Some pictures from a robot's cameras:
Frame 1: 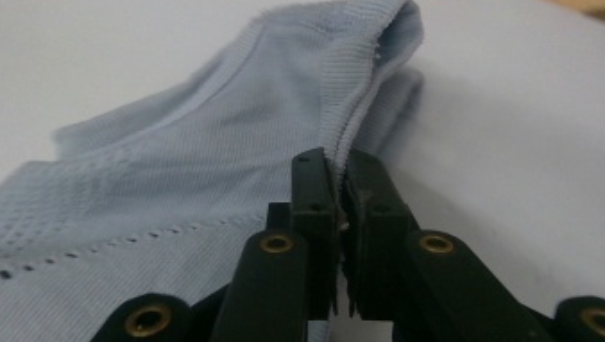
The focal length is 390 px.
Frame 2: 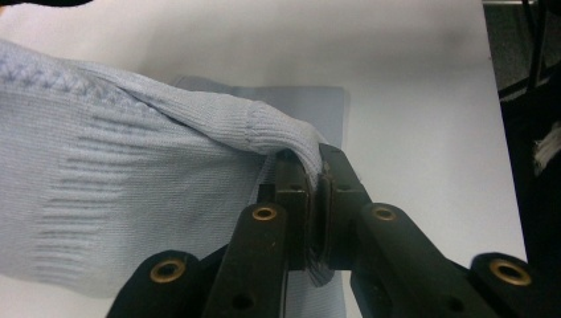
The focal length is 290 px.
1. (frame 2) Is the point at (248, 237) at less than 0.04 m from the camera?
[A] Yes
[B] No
[B]
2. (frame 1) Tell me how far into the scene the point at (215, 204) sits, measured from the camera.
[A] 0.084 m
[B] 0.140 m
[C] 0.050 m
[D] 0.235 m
[B]
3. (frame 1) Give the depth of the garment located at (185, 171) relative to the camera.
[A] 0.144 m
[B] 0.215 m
[A]
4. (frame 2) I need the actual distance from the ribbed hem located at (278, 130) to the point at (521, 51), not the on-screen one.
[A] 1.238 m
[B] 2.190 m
[A]
